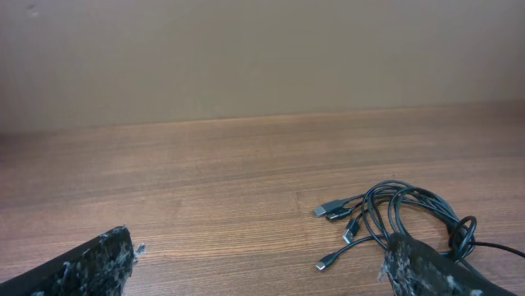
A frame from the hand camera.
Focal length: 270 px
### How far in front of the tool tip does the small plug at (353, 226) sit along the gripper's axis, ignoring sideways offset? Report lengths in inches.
6.9 inches along the approach axis.

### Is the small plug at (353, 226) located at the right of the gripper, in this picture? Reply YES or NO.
YES

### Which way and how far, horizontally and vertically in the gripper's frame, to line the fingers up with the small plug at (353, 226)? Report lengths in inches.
Move the gripper 4.3 inches right and 6.0 inches down.

